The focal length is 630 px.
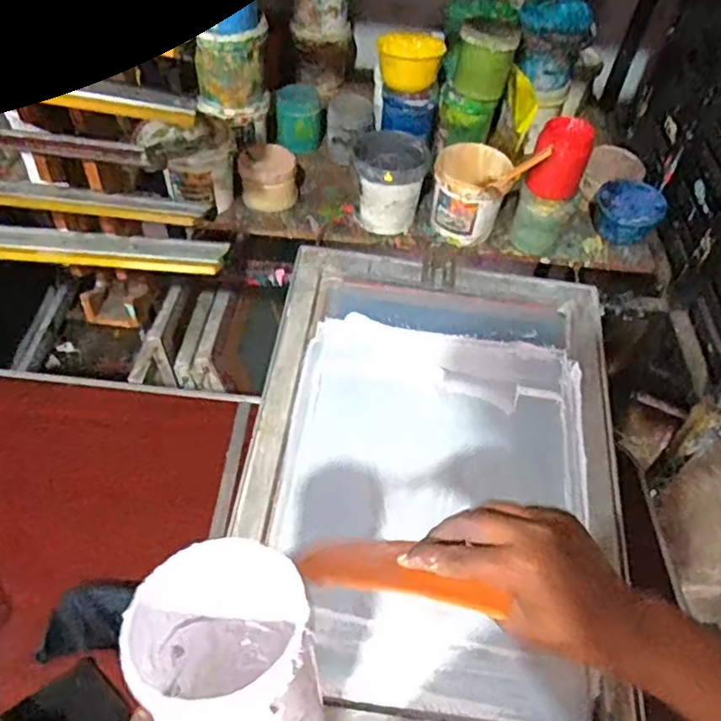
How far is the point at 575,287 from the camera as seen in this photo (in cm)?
99.6

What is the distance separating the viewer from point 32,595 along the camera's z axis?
71.1 cm

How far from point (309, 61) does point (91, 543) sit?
1.003 meters

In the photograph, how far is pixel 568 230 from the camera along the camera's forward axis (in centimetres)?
108.5

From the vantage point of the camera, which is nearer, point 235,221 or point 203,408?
point 203,408

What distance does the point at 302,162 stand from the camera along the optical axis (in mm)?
1173

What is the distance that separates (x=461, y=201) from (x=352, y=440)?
1.369 ft

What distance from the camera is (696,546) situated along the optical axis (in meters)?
1.456

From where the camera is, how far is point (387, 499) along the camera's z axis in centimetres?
80.6

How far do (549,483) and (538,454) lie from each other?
4.3 centimetres

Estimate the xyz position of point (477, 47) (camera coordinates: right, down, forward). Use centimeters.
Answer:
(18.4, -49.0, 98.2)

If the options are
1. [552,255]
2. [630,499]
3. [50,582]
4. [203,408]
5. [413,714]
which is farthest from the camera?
[552,255]

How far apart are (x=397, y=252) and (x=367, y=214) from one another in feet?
0.268

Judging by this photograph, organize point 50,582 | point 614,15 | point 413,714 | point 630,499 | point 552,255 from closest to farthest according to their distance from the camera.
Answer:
point 413,714, point 50,582, point 630,499, point 552,255, point 614,15

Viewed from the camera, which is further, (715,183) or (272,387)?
(715,183)

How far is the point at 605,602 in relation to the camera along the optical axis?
363 millimetres

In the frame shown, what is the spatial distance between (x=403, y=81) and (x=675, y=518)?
1.161 meters

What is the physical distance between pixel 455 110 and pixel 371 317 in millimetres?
397

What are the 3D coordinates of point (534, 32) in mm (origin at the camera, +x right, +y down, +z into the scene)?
(300, -565, 1081)

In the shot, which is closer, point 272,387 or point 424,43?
point 272,387

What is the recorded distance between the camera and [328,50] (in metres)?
1.264

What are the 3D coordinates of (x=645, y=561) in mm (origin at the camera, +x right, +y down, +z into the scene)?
(351, 247, 772)

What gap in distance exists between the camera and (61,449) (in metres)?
0.838
